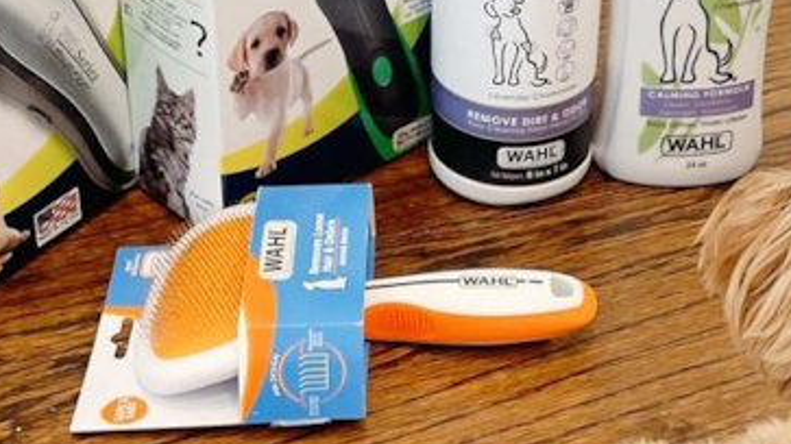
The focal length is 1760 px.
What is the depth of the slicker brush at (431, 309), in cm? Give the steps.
Opposite edges: (135, 376), (591, 289)
Physical span across the view ≈ 25.6 cm
Apparent span = sqrt((591 - 135)^2 + (376 - 289)^2) = 464 px
Distance = focal length * physical span / apparent span = 1760 * 25.6 / 464 = 97.1 cm
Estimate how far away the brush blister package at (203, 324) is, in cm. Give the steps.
Opposite edges: (90, 349), (368, 347)
Physical span across the view ≈ 14.6 cm
Apparent span = sqrt((368 - 90)^2 + (349 - 347)^2) = 278 px
Distance = focal length * physical span / apparent span = 1760 * 14.6 / 278 = 92.4 cm
